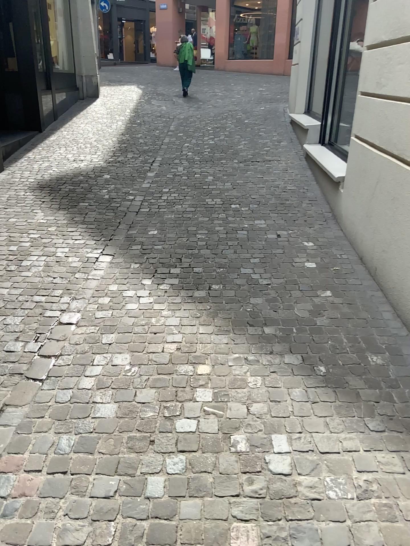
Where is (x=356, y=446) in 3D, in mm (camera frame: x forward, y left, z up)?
(1939, -651, -764)

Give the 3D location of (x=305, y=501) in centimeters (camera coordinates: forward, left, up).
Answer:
(170, -38, -88)

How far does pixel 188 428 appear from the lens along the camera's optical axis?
204cm

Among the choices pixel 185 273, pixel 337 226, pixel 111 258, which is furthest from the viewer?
pixel 337 226

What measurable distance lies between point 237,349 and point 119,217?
2597mm

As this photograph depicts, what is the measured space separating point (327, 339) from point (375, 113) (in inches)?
72.5

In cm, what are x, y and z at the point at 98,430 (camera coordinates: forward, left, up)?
(203, 47, -73)

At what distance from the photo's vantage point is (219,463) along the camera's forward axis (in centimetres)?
187

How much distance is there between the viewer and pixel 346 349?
8.57ft

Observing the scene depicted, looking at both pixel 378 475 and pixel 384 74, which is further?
pixel 384 74

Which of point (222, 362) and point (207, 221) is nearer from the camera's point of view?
point (222, 362)

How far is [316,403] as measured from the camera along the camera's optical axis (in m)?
2.20

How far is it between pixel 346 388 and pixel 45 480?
4.79 ft

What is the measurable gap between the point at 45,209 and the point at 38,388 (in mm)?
3090

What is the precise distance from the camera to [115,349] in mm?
2621

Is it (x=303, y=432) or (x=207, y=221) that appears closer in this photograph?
(x=303, y=432)

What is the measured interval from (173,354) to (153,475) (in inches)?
33.3

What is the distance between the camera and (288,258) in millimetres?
3844

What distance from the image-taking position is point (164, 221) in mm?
4652

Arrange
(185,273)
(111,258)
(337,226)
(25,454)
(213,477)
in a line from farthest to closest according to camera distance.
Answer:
1. (337,226)
2. (111,258)
3. (185,273)
4. (25,454)
5. (213,477)

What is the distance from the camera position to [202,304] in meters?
3.11

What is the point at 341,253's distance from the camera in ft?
12.9

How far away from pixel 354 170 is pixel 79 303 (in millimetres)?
2560
